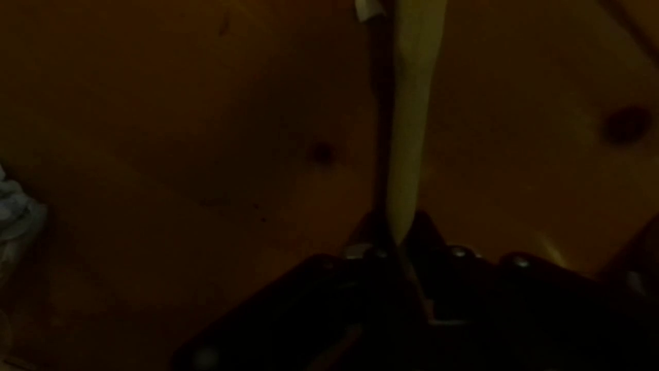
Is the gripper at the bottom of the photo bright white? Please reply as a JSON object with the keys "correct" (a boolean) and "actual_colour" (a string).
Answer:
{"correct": false, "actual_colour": "black"}
From this vantage point, how far off is the spot near (415, 103)?
Answer:
About 14.1 cm
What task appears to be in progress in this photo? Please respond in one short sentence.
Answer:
The gripper appears to be grasping or about to grasp a long, thin object.
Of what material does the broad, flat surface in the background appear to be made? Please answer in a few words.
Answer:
Knotted wood, possibly pine
